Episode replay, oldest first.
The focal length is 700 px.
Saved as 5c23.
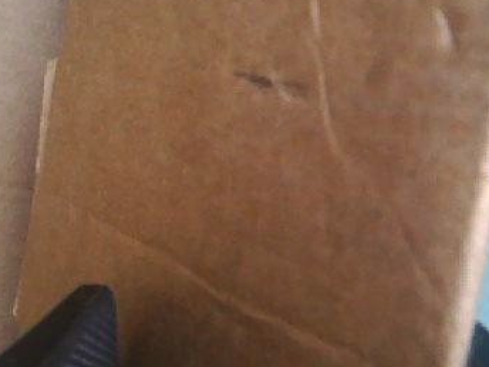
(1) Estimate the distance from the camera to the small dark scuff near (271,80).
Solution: about 10.4 centimeters
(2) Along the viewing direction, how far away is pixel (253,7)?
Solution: about 10.7 centimeters
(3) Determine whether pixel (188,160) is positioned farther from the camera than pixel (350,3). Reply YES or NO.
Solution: YES
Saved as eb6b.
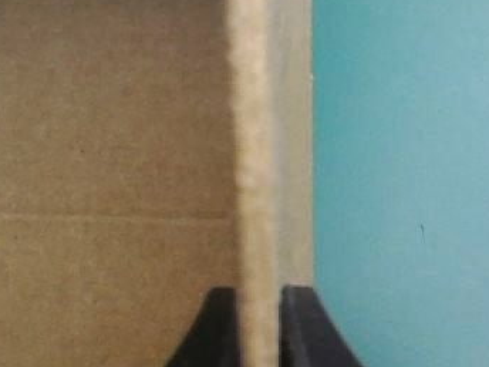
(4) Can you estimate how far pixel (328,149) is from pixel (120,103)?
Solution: about 34.8 centimeters
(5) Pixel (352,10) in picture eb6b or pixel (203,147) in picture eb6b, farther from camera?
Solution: pixel (352,10) in picture eb6b
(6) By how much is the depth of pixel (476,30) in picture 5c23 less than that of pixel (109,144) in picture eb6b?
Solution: 8.8 centimeters
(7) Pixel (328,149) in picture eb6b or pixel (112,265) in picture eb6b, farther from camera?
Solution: pixel (328,149) in picture eb6b
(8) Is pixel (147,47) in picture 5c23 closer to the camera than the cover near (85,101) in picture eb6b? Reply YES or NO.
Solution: YES
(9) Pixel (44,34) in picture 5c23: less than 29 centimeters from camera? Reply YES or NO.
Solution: YES
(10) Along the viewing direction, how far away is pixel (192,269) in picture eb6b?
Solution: about 17.6 centimeters
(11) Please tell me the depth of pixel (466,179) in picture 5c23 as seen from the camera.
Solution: about 8.1 centimeters
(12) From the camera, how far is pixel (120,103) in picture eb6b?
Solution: about 16.6 centimeters
